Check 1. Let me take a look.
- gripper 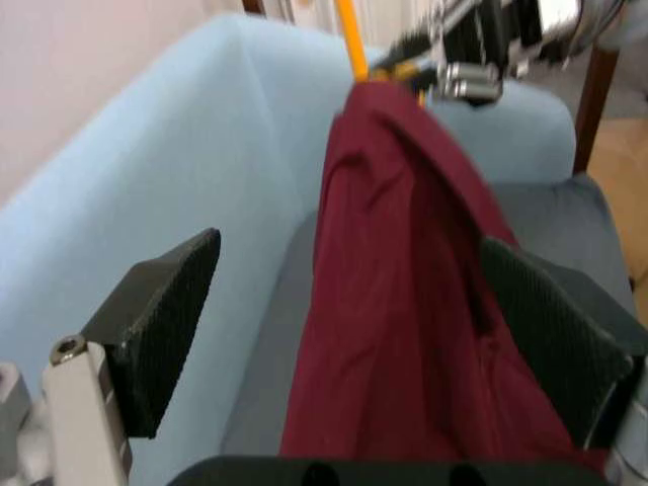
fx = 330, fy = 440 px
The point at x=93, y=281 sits 392 millimetres from the camera.
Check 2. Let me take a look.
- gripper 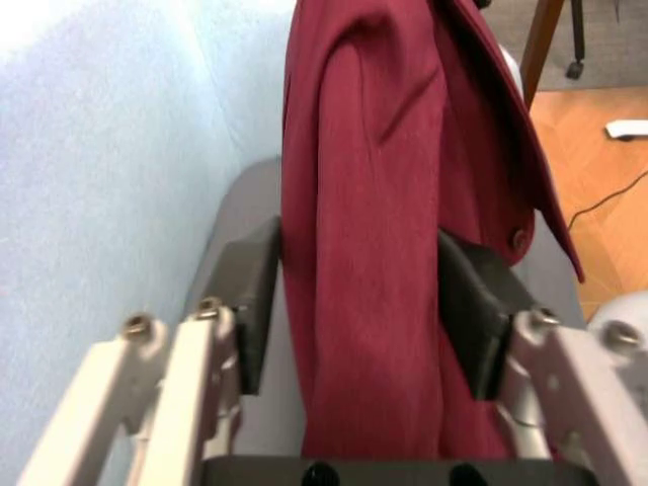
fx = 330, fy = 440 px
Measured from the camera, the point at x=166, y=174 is 537 millimetres away.
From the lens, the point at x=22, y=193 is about 339 millimetres away.
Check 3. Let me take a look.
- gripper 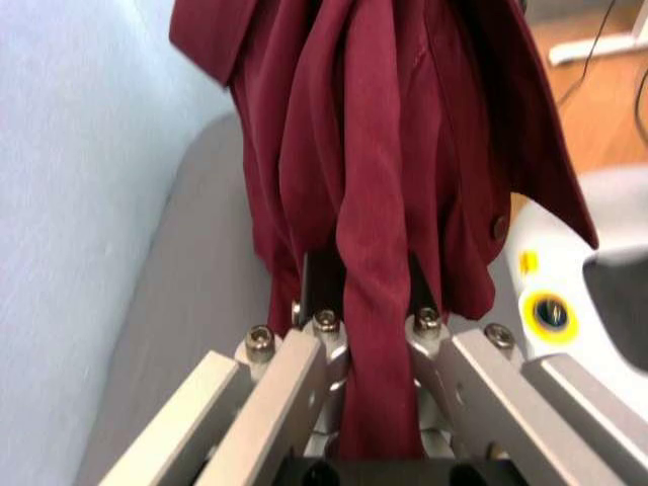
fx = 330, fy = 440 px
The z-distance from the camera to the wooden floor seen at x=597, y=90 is 1072 millimetres.
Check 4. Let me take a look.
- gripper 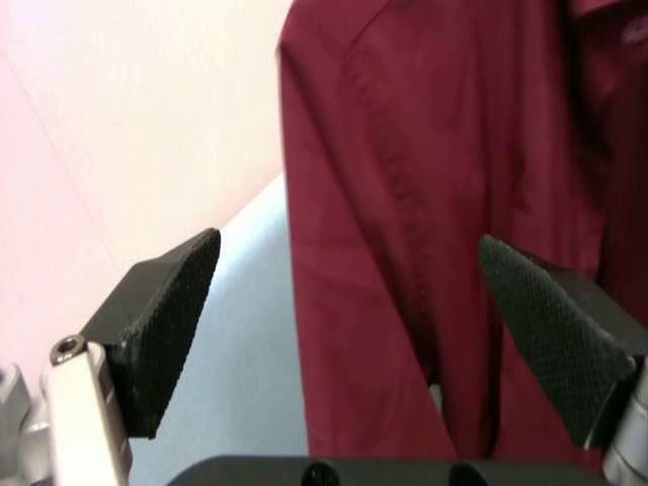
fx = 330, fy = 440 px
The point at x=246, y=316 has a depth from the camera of 570 millimetres.
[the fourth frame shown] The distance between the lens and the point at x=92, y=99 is 469 millimetres.
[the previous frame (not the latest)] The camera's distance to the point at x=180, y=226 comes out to 636 millimetres.
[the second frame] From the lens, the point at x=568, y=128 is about 1184 millimetres away.
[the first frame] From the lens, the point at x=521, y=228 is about 582 millimetres away.
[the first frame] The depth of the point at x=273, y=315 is 696 millimetres.
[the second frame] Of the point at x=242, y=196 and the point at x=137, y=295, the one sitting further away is the point at x=242, y=196.
